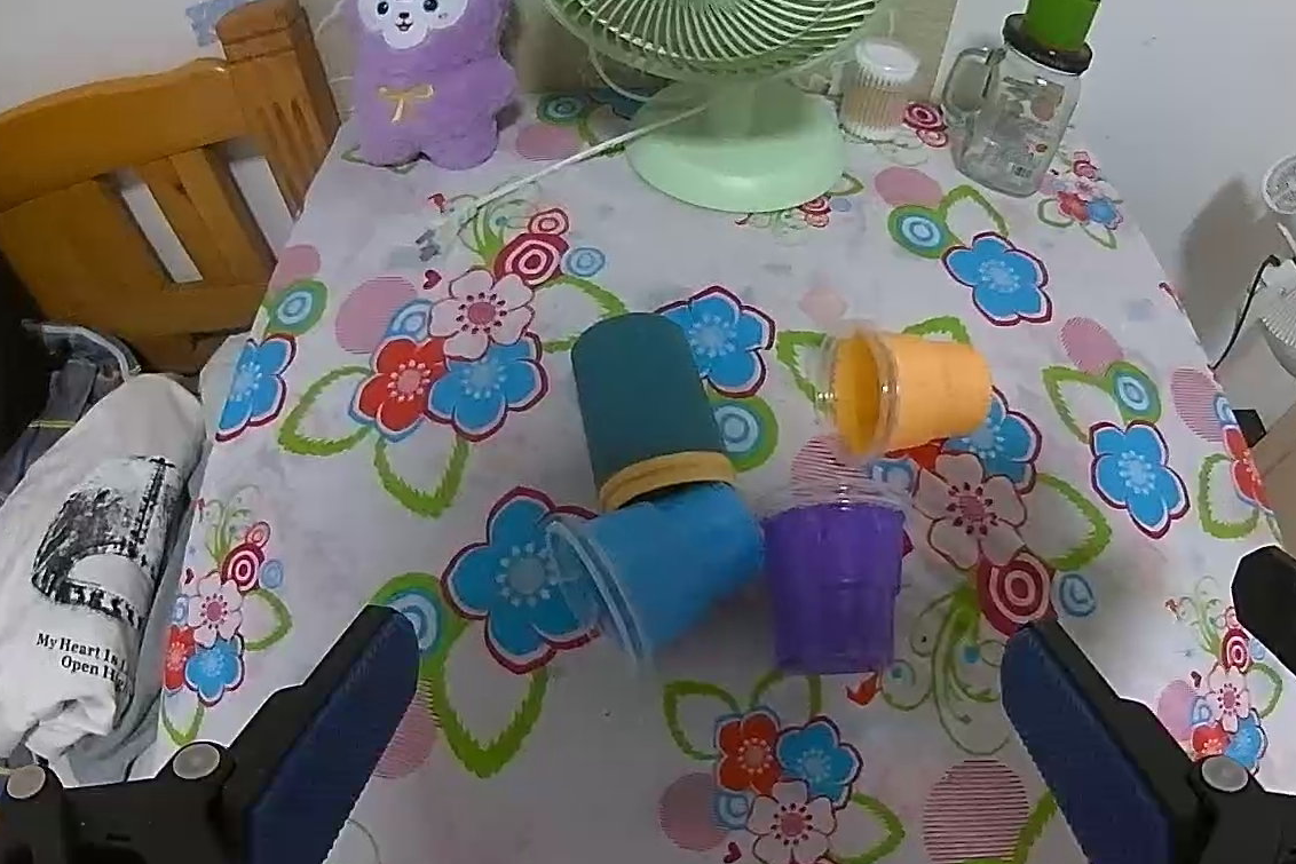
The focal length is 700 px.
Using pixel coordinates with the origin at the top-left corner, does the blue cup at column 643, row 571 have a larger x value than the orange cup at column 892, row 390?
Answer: No.
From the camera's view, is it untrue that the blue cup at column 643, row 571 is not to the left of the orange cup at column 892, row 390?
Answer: Yes.
